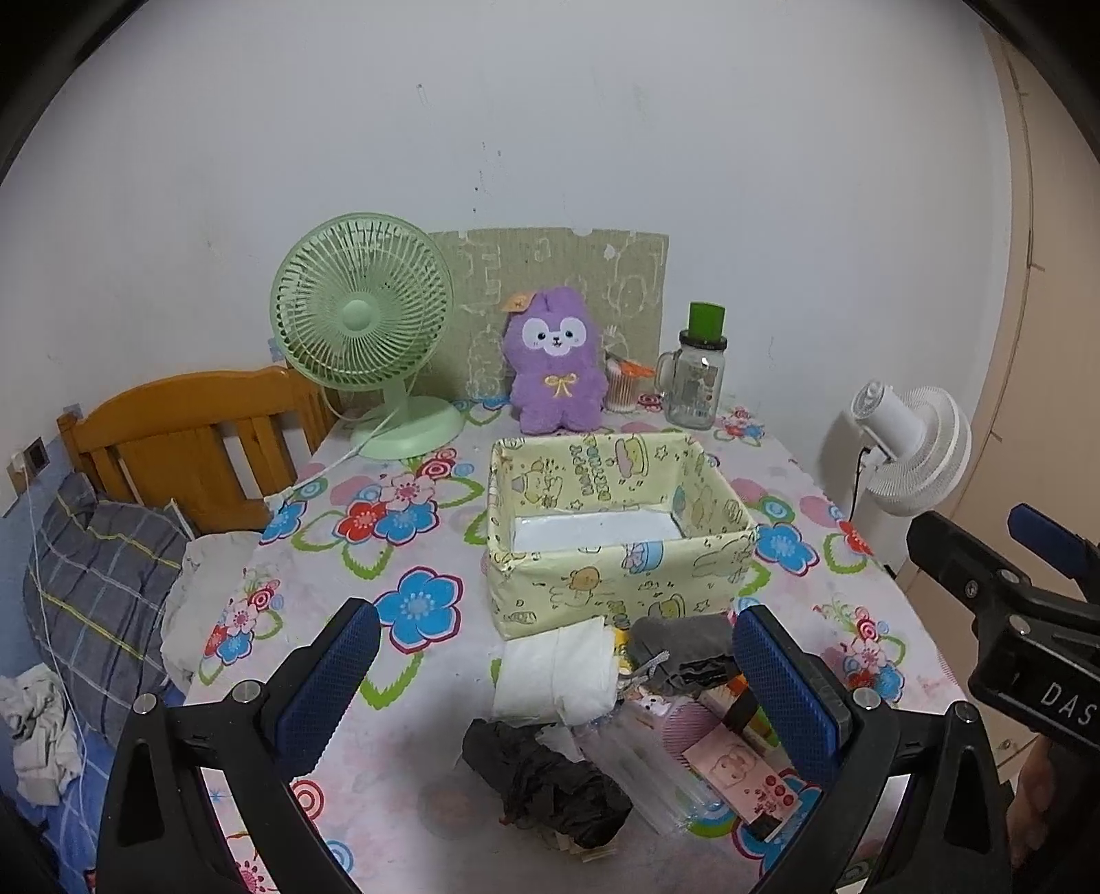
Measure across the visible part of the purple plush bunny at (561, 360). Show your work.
Actual size ≈ 13.1 cm
Edge pixels: (510, 369), (600, 355)
Size in the image = √((600 − 510)² + (369 − 355)²) = 91 px
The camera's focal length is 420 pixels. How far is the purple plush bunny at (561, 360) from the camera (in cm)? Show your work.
Depth = focal length × actual size ÷ size in the image = 420 × 13.1 ÷ 91 = 60.5 cm
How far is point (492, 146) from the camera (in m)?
0.472
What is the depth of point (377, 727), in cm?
24.9
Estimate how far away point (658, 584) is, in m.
0.291
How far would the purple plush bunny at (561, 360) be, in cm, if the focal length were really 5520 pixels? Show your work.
Depth = focal length × actual size ÷ size in the image = 5520 × 13.1 ÷ 91 = 794.6 cm
